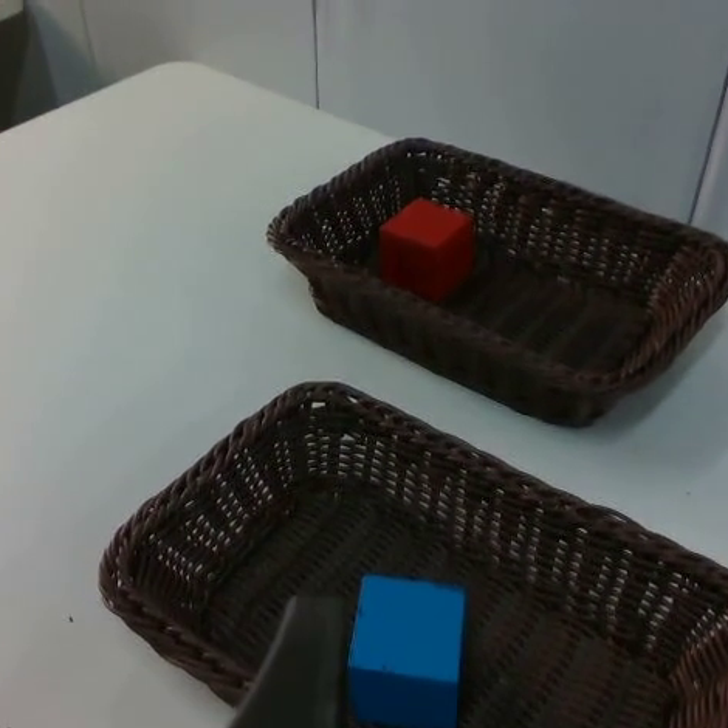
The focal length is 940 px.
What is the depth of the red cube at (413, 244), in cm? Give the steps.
Physical span ≈ 7.2 cm
Edge pixels: (380, 233), (471, 265)
Span in pixels = √((471 − 380)² + (265 − 233)²) = 96 px
Distance from the camera = focal length × physical span ÷ span in pixels = 940 × 7.2 ÷ 96 = 70.5 cm
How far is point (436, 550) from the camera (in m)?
0.529
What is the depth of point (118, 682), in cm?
49.1
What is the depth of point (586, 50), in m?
0.734
